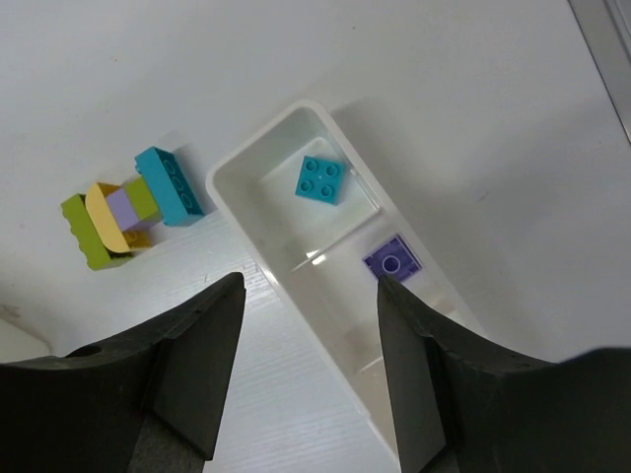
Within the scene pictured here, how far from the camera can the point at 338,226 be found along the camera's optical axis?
1.031 ft

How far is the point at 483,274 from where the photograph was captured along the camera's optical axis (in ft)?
0.990

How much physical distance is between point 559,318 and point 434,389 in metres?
0.276

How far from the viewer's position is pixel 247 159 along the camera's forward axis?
0.914ft

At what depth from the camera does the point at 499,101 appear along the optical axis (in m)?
0.298

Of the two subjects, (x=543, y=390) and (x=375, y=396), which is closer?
(x=543, y=390)

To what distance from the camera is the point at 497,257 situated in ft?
0.985

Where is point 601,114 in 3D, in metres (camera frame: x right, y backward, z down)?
(0.209, -0.288, -0.090)

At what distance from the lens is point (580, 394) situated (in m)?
0.036

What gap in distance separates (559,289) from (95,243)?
0.370m

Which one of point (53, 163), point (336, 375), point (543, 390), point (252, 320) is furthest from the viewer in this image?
point (53, 163)

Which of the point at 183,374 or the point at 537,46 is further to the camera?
the point at 537,46

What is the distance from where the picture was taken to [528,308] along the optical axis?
0.297 metres

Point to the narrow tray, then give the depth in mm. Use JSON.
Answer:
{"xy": [258, 138], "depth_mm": 262}

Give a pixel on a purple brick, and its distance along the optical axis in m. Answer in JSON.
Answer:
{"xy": [391, 262], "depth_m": 0.287}

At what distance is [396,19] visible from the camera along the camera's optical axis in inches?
12.11

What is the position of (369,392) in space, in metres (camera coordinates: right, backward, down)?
(0.032, -0.276, 0.114)

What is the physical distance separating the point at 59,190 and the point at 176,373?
347mm

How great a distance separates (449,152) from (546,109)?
0.079m

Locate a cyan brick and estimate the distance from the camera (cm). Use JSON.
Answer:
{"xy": [320, 179], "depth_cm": 29.8}
